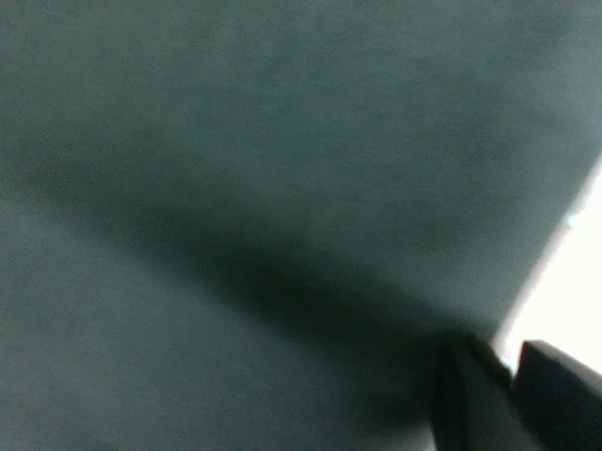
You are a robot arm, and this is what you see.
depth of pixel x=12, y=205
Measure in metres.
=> Looks like 0.125 metres.
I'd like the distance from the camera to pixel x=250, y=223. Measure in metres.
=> The camera is 0.120 metres from pixel x=250, y=223.
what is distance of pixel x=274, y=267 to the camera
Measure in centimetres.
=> 12.0 centimetres or so.
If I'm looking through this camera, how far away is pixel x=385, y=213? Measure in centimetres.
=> That's 11.8 centimetres.
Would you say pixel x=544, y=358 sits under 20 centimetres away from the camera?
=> yes
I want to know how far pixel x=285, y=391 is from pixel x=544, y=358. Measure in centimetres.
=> The distance is about 5.2 centimetres.
